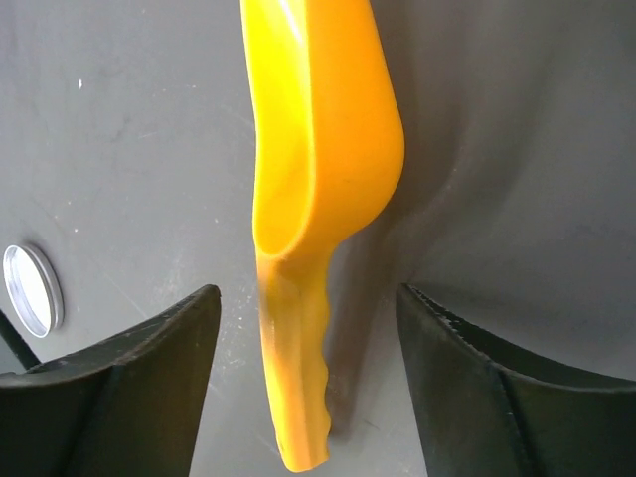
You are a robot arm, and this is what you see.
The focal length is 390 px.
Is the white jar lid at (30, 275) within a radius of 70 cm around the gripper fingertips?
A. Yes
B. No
A. Yes
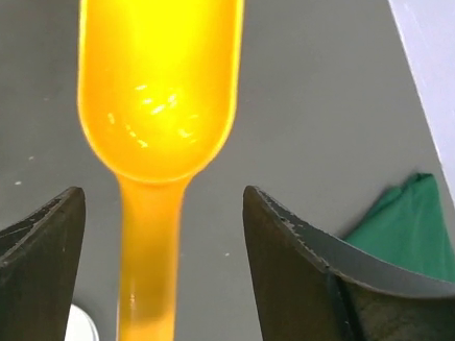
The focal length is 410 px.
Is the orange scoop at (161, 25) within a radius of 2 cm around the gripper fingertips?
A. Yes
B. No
B. No
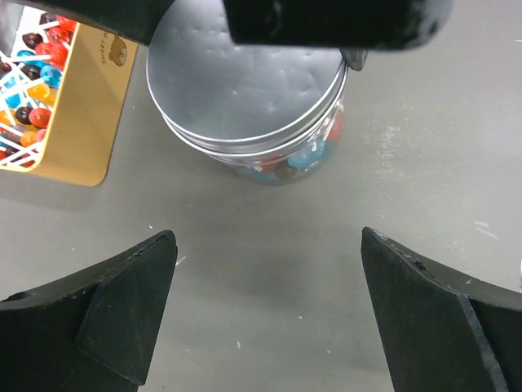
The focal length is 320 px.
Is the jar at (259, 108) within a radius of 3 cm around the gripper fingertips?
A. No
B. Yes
A. No
